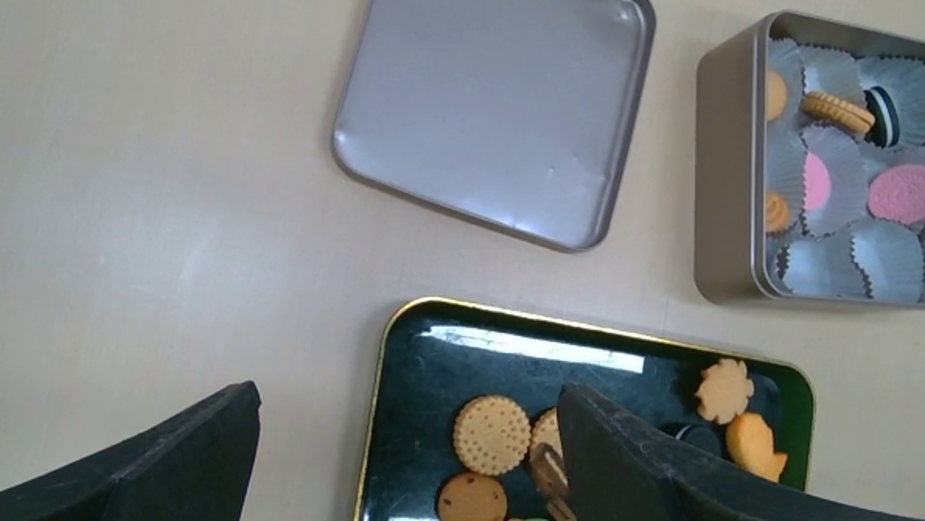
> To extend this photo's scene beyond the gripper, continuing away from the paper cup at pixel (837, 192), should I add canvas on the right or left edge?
Left
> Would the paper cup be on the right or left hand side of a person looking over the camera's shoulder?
Right
